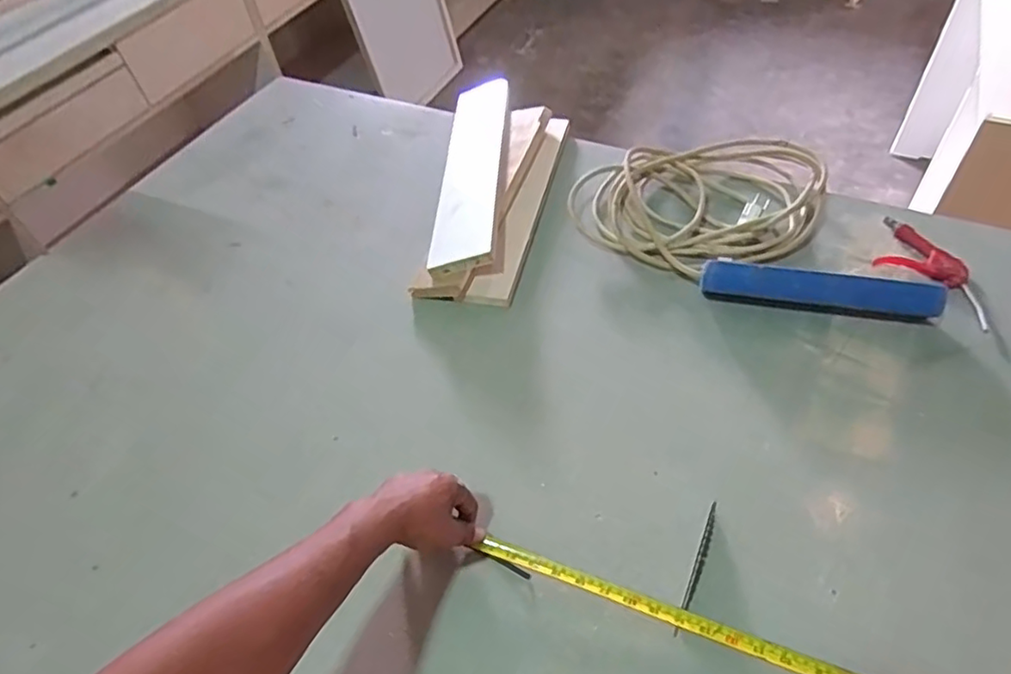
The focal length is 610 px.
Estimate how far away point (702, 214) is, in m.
0.91
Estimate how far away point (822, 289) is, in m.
0.79
